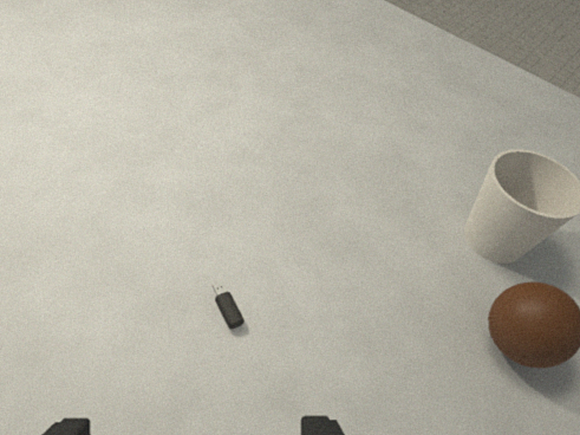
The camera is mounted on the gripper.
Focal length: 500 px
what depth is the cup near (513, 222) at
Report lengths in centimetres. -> The camera is 43.7 cm from the cup near (513, 222).
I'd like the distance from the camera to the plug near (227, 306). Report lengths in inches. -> It's roughly 15.5 in from the lens.
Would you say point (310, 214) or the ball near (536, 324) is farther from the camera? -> Point (310, 214) is the more distant one.
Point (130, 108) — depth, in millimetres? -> Around 546 mm.
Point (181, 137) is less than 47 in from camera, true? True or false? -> True.
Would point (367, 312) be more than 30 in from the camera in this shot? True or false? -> False.
